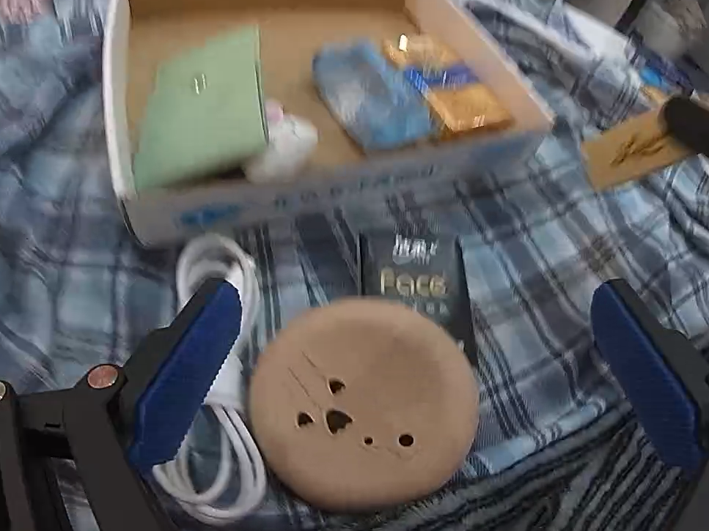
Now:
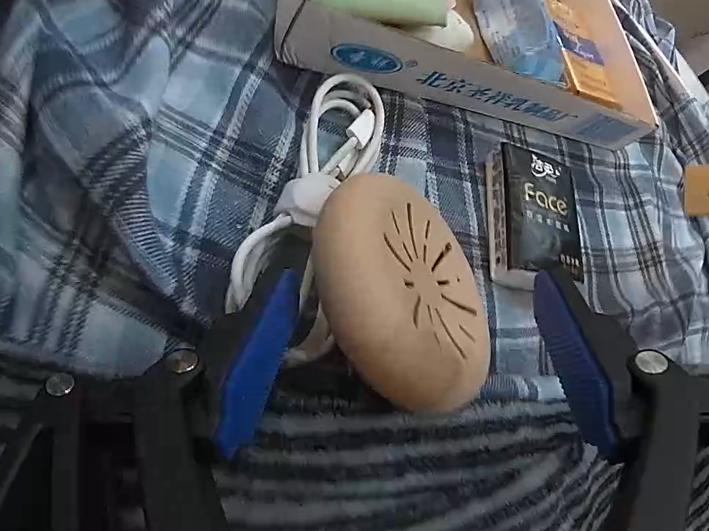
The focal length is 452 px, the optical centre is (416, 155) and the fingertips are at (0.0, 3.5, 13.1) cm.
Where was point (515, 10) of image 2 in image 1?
[359, 80]
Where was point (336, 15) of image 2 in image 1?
[165, 194]
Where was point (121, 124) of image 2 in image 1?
[26, 370]
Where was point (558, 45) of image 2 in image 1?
[416, 93]
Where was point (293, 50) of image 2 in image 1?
[145, 236]
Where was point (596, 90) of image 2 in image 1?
[476, 116]
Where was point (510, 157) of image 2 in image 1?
[369, 255]
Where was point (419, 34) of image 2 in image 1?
[250, 170]
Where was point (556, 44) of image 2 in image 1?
[413, 93]
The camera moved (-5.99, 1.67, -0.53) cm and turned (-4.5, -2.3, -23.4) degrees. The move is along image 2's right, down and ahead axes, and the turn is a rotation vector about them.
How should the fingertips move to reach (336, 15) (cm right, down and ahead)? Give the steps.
In image 1: (165, 194)
Lens distortion: too large to triangulate
Depth ≈ 16.0 cm
Right of the camera ≈ -3.0 cm
Down from the camera ≈ -5.2 cm
From the fingertips = (right, down, depth) − fingertips = (-3.0, -5.2, 16.0) − (0.0, 3.5, 13.1) = (-3.0, -8.7, 2.9) cm
Between the fingers? no
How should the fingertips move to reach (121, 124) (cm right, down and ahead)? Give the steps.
In image 1: (26, 370)
Lens distortion: too large to triangulate
Depth ≈ 11.1 cm
Right of the camera ≈ -8.6 cm
Down from the camera ≈ -0.9 cm
From the fingertips = (right, down, depth) − fingertips = (-8.6, -0.9, 11.1) − (0.0, 3.5, 13.1) = (-8.6, -4.4, -2.0) cm
Between the fingers? no
